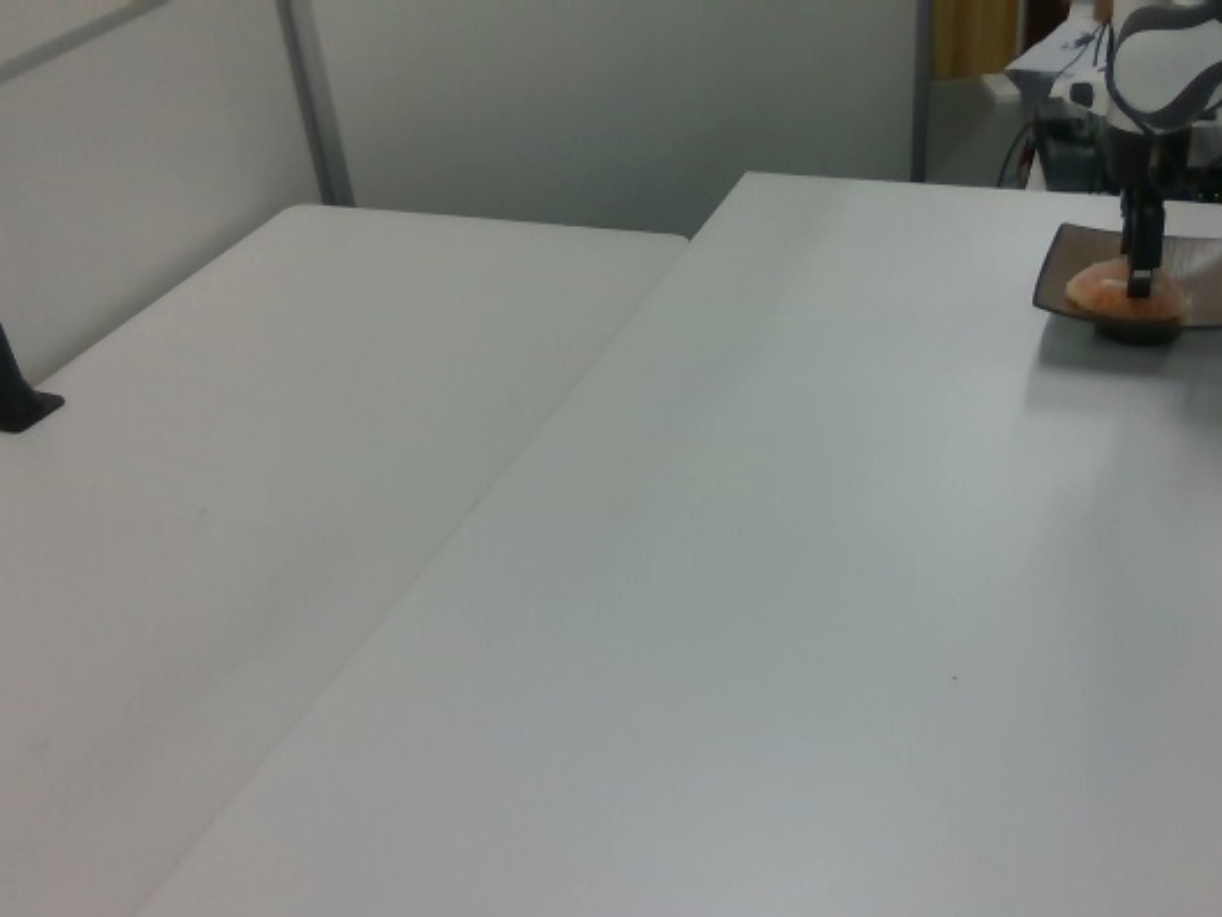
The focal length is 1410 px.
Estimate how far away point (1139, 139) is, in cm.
134.1
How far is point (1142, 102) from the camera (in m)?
1.187
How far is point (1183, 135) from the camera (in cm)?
133.7
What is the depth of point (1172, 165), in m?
1.345
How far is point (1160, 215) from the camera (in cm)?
134.5
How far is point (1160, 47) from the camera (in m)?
1.154
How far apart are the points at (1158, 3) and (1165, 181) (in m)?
0.175
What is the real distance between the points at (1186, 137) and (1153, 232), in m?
0.091
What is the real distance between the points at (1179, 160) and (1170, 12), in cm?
21.6
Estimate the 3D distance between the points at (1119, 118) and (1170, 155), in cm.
6.1
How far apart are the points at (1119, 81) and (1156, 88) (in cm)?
3.9
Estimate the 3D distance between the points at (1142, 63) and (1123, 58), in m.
0.020
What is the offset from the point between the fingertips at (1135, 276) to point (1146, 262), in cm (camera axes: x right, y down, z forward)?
-1.7, 0.3, -8.5
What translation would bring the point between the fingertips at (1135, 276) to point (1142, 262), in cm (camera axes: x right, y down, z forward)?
-2.1, 0.3, -8.4
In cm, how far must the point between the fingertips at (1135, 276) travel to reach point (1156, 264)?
8.9
